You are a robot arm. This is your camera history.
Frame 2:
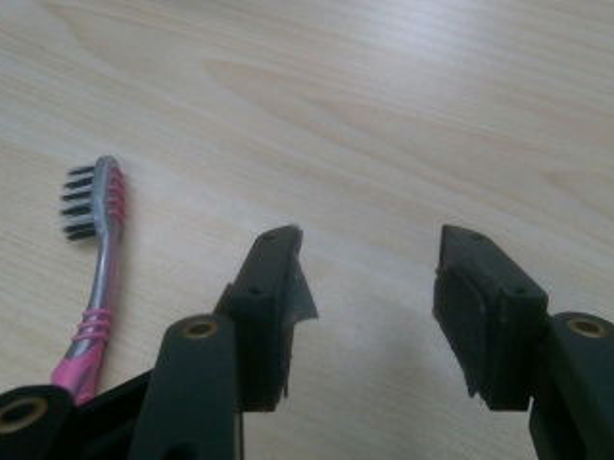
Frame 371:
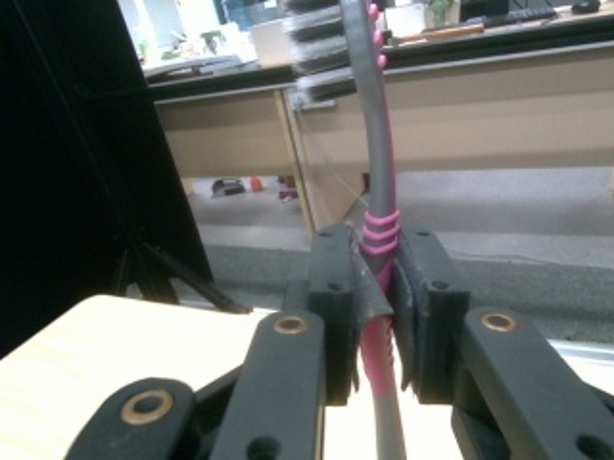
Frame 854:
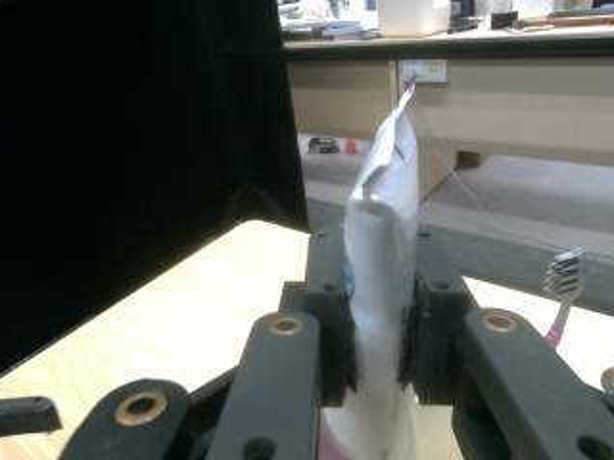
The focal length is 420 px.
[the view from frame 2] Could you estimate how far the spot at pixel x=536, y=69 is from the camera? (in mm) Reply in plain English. I'd estimate 174 millimetres.
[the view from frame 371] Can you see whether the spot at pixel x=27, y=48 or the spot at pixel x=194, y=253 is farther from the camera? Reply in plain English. the spot at pixel x=194, y=253
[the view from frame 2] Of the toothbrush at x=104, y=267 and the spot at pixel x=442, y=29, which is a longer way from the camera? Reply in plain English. I think the spot at pixel x=442, y=29.
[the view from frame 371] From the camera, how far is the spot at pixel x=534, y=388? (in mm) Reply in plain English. The depth is 53 millimetres.
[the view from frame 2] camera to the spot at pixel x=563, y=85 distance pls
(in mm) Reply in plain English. Maybe 171 millimetres.
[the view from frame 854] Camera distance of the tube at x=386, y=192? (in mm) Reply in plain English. Its depth is about 73 millimetres.
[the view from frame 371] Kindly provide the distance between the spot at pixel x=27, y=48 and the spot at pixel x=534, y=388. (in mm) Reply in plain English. Looks like 1420 millimetres.
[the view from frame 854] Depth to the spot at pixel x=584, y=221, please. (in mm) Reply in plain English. Maybe 1569 millimetres.
